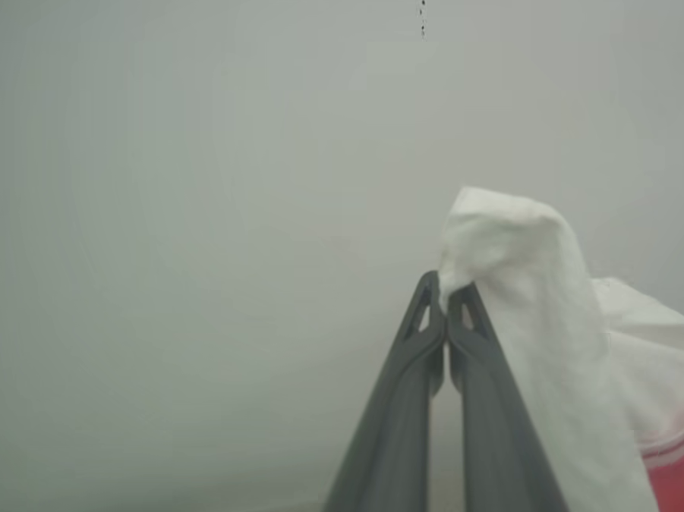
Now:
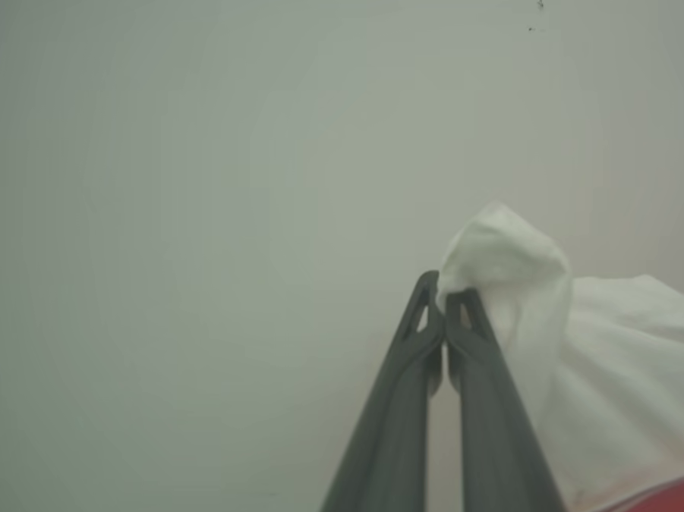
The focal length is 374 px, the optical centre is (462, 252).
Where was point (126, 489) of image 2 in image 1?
[157, 326]
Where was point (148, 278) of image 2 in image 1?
[181, 183]
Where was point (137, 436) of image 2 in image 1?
[168, 288]
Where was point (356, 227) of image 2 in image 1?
[312, 155]
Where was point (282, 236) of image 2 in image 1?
[267, 159]
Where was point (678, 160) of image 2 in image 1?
[503, 124]
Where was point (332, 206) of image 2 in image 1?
[298, 142]
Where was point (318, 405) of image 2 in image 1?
[289, 265]
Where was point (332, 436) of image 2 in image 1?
[298, 286]
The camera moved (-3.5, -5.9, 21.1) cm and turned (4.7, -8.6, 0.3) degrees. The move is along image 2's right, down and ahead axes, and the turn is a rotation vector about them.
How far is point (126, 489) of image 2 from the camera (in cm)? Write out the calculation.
Match in image 1: (157, 326)
Lens distortion: too large to triangulate
Estimated depth ≈ 28.5 cm
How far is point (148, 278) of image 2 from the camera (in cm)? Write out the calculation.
Match in image 1: (181, 183)
Lens distortion: too large to triangulate
Estimated depth ≈ 25.1 cm
